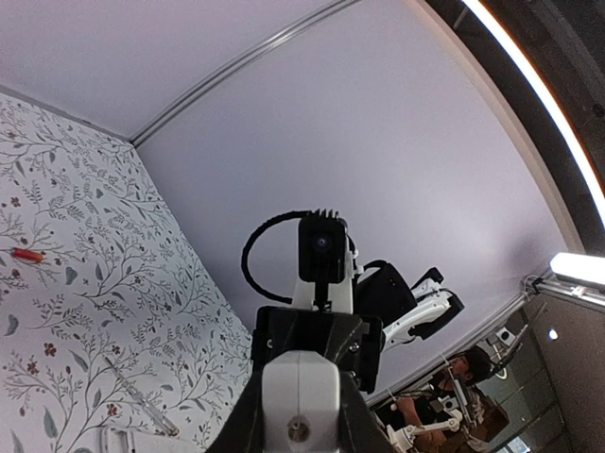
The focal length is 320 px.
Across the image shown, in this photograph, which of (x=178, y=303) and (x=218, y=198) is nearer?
(x=178, y=303)

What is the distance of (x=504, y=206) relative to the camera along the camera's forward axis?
0.795m

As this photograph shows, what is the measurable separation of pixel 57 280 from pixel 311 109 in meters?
0.722

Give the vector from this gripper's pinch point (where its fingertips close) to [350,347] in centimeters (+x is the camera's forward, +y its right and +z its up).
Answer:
(11.8, 3.5, -3.6)

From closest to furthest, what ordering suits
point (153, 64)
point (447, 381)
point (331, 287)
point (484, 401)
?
point (331, 287)
point (153, 64)
point (447, 381)
point (484, 401)

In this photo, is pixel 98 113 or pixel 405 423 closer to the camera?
pixel 98 113

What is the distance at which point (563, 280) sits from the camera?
616mm

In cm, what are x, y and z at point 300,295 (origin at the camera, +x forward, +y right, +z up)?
(27.1, 0.1, -6.3)

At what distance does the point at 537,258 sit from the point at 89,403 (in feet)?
3.542

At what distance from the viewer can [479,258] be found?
79.8cm

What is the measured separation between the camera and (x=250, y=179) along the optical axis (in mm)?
842

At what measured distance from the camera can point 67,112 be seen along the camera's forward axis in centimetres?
54.1

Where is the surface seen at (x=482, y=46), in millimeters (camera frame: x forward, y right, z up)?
(2023, 1457, 1398)

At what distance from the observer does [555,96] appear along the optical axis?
4.745 feet

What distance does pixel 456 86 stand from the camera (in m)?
0.810

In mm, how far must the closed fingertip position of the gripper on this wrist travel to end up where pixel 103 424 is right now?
309

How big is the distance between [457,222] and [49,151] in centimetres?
94.1

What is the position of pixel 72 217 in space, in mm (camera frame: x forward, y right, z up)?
(414, -350, 7)

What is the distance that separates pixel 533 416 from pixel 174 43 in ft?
19.333

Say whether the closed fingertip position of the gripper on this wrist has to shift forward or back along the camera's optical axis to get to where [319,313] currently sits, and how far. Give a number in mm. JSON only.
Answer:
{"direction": "forward", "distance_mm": 141}

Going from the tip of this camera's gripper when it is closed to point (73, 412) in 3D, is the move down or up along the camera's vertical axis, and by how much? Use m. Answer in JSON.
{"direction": "down", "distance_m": 0.140}

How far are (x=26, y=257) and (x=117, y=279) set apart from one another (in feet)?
0.554

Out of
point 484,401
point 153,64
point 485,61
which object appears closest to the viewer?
point 153,64

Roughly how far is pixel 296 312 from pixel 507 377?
4862 millimetres

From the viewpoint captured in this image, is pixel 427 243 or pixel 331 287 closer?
pixel 331 287

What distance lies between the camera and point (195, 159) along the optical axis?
0.854 meters

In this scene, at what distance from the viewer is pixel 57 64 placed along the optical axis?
0.431 meters
